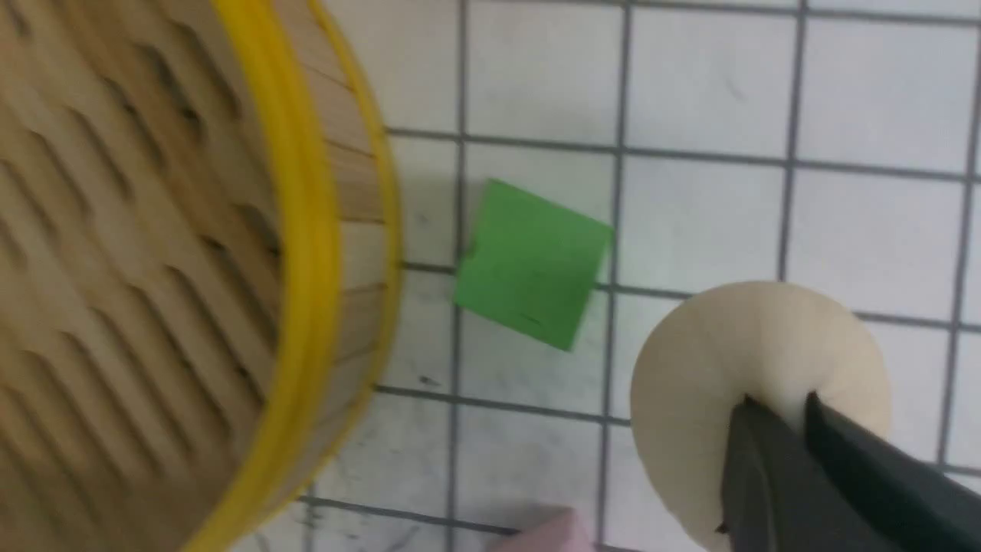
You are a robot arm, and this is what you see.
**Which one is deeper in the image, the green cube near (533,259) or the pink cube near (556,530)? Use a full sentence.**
Looking at the pink cube near (556,530) and the green cube near (533,259), the one further back is the pink cube.

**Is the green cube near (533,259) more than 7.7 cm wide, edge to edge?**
no

